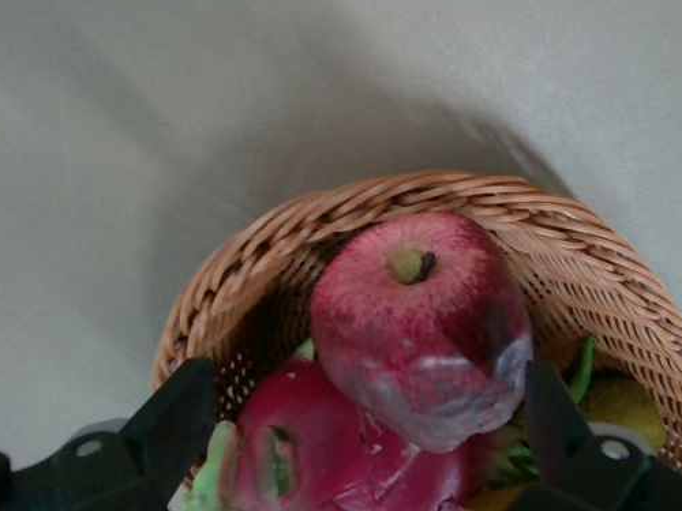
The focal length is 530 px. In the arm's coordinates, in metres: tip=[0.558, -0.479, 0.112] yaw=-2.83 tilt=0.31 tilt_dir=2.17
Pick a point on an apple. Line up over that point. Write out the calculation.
Apple: at (420, 327)
Going straight down, the gripper lands at: (369, 390)
Gap right in the picture ≈ 0.016 m
Gap up in the picture ≈ 0.021 m
Picture right, in the arm's axes = (cos(yaw), sin(yaw)) = (cos(-2.83), sin(-2.83)) = (-0.952, -0.307)
Picture up, in the arm's axes = (-sin(yaw), cos(yaw)) = (0.307, -0.952)
Move = gap right × picture right + gap up × picture up = 0.016 × (-0.952, -0.307) + 0.021 × (0.307, -0.952) = (-0.009, -0.025) m
Goal = tip + move = (0.558, -0.479) + (-0.009, -0.025) = (0.549, -0.504) m
Distance to move = √((-0.009)² + (-0.025)²) = 0.027 m
Already lined up (within 0.02 m)? 0.027 ≥ 0.02, so no
